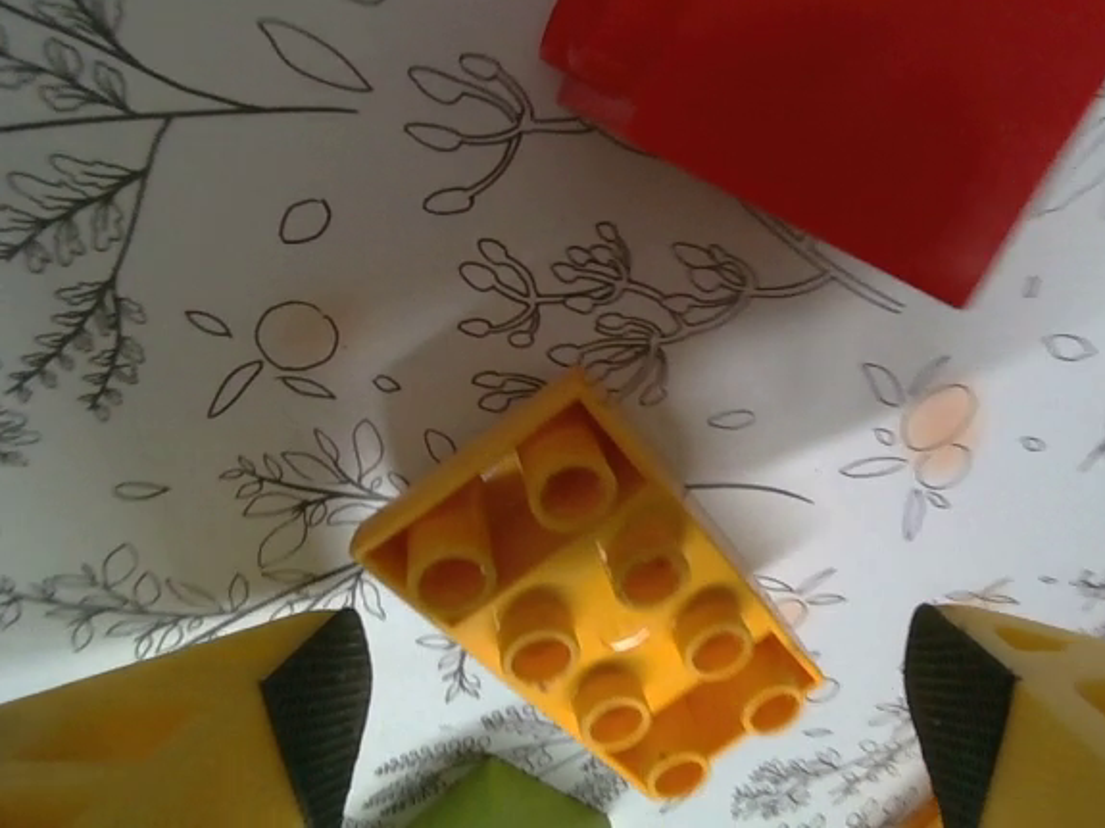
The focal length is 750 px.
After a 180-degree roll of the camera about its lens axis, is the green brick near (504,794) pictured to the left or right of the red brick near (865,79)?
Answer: right
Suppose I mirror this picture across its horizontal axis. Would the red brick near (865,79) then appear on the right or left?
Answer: right
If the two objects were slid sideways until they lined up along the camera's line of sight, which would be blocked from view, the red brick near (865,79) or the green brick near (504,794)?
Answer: the green brick
